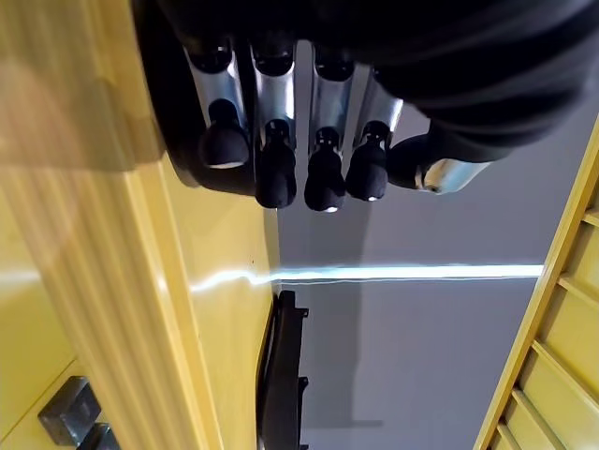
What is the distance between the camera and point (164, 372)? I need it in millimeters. 126mm
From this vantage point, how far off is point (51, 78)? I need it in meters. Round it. 0.08m
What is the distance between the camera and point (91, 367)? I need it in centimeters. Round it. 12cm
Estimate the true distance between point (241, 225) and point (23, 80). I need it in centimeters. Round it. 16cm
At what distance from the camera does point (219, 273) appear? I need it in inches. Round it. 7in
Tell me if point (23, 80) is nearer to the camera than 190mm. yes
